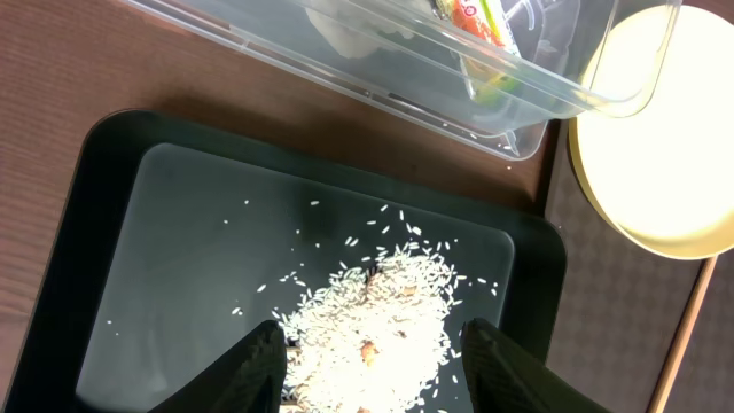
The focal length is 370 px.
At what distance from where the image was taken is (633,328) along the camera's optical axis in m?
0.281

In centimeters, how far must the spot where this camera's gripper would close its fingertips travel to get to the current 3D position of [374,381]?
16.2

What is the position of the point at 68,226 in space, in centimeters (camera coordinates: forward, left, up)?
(17.6, 14.4, -0.9)

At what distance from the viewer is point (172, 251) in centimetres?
21.8

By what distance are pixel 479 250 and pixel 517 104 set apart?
101 millimetres

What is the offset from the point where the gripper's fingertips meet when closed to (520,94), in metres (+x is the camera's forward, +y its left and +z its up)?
(0.086, -0.074, 0.089)

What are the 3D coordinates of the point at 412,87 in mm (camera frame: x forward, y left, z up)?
(233, -27, 75)

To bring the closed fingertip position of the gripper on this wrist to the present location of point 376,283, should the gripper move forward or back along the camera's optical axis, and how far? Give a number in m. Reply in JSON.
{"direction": "forward", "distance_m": 0.145}

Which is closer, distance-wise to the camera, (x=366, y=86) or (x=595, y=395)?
(x=366, y=86)

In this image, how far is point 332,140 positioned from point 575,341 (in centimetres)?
22.7

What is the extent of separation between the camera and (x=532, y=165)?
267 mm

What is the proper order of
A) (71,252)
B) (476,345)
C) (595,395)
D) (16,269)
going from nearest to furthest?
(476,345) → (71,252) → (16,269) → (595,395)

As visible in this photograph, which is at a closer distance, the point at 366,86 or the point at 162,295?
the point at 162,295

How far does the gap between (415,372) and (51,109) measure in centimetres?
27.0

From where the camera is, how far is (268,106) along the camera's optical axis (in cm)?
23.3

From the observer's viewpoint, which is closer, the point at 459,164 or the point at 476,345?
the point at 476,345

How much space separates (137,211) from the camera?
215 mm

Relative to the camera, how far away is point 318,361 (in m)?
0.230

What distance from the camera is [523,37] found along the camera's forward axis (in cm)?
26.6

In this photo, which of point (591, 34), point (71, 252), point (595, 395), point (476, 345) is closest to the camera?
point (476, 345)

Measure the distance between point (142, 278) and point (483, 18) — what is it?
26.6cm

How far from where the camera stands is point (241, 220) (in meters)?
0.226

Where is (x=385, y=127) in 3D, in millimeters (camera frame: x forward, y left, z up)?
(247, -11, 53)

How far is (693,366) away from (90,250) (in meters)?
0.426

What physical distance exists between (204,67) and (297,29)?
2.42 inches

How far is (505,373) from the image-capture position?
0.066 m

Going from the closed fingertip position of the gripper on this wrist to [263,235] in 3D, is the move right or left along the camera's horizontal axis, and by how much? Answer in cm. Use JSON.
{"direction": "left", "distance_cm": 6.4}
